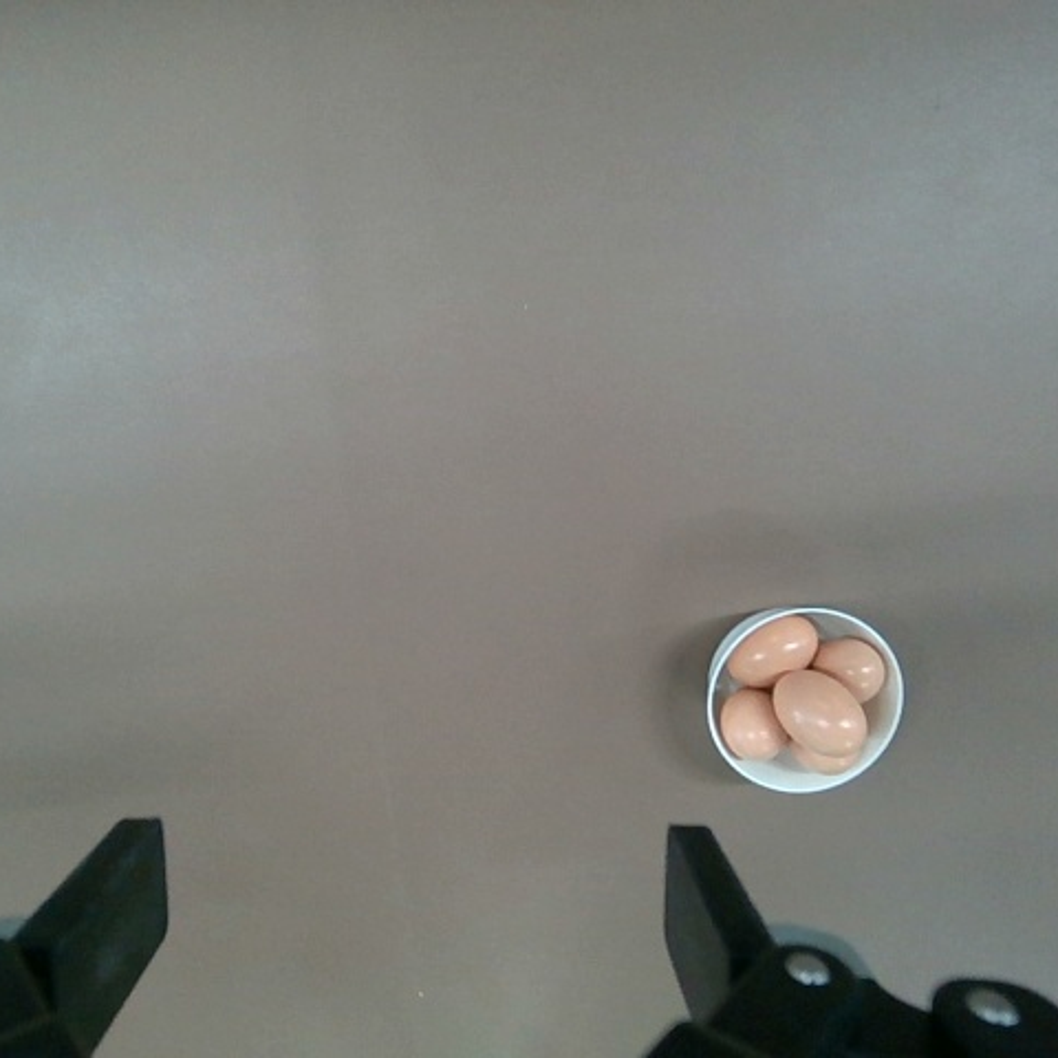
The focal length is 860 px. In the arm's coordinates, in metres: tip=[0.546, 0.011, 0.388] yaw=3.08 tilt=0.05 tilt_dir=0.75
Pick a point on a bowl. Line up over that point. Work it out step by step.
Bowl: at (779, 772)
Going straight down, the gripper lands at: (477, 534)
Offset right in the image ≈ 0.187 m
Offset up in the image ≈ -0.145 m
Image right, in the arm's axes = (cos(yaw), sin(yaw)) = (cos(3.08), sin(3.08)) = (-0.998, 0.062)
Image up, in the arm's axes = (-sin(yaw), cos(yaw)) = (-0.062, -0.998)
Move = offset right · image right + offset up · image up = 0.187 · (-0.998, 0.062) + (-0.145) · (-0.062, -0.998) = (-0.178, 0.156) m
Goal = tip + move = (0.546, 0.011) + (-0.178, 0.156) = (0.368, 0.167) m
Distance to move = √((-0.178)² + 0.156²) = 0.237 m
Lined up to begin with (within 0.02 m)? 0.237 ≥ 0.02, so no
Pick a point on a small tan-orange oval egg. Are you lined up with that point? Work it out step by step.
Small tan-orange oval egg: at (779, 649)
Going straight down, the gripper lands at: (477, 534)
Offset right in the image ≈ 0.183 m
Offset up in the image ≈ -0.066 m
Image right, in the arm's axes = (cos(yaw), sin(yaw)) = (cos(3.08), sin(3.08)) = (-0.998, 0.062)
Image up, in the arm's axes = (-sin(yaw), cos(yaw)) = (-0.062, -0.998)
Move = offset right · image right + offset up · image up = 0.183 · (-0.998, 0.062) + (-0.066) · (-0.062, -0.998) = (-0.179, 0.077) m
Goal = tip + move = (0.546, 0.011) + (-0.179, 0.077) = (0.367, 0.088) m
Distance to move = √((-0.179)² + 0.077²) = 0.195 m
Lined up (within 0.02 m)? 0.195 ≥ 0.02, so no
